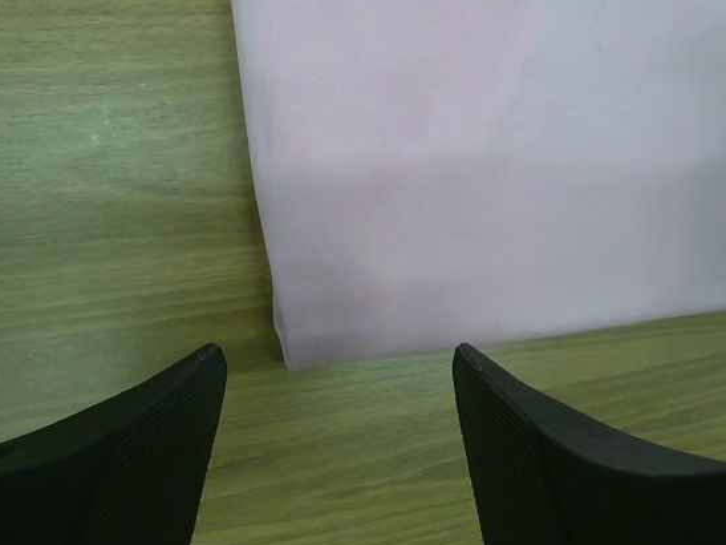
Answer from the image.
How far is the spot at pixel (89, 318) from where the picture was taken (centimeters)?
18.0cm

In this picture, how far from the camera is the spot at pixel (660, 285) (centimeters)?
23.5cm

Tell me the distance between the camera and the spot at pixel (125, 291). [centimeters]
18.2cm

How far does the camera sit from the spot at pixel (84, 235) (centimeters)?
17.6cm

